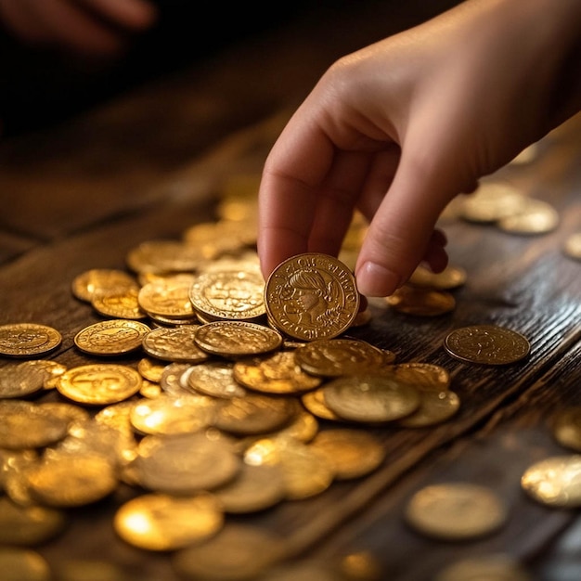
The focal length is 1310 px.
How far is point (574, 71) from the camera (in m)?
0.38
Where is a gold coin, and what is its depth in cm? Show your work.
Location: (168, 521)
Endpoints: (113, 524), (223, 516)
Apparent size = sqrt((223 - 113)**2 + (524 - 516)**2) = 110 px
Actual size ~ 2.8 cm
Depth = focal length * actual size / apparent size = 1310 * 2.8 / 110 = 33.3 cm
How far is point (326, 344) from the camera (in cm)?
40.5
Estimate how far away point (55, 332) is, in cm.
42.7
